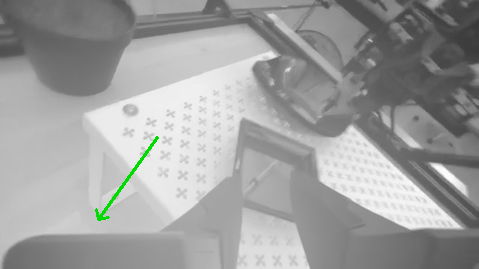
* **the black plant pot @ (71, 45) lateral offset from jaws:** 7 inches to the left
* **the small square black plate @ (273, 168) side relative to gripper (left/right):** right
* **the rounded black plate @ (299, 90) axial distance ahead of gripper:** 5 inches
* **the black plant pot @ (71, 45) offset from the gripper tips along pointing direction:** 6 inches
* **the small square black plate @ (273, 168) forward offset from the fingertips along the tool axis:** 2 inches
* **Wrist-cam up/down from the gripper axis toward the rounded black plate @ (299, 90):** up
